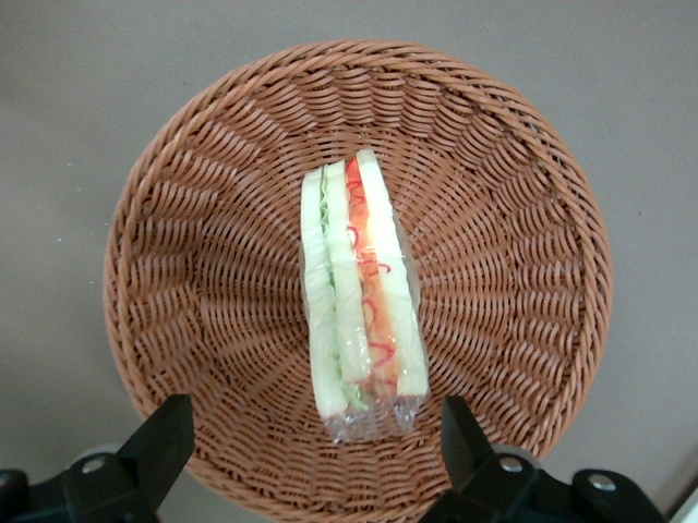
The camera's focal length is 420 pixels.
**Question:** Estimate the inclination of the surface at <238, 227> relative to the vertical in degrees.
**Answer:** 88 degrees

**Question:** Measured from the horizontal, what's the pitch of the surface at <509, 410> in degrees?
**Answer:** 60 degrees

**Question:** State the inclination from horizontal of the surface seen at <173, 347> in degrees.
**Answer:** 60 degrees

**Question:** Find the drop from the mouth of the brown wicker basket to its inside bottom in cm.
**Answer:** 4 cm

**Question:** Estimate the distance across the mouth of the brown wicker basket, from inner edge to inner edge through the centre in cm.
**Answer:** 27 cm

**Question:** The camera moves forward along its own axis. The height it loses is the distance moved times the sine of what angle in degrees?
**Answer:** 83 degrees

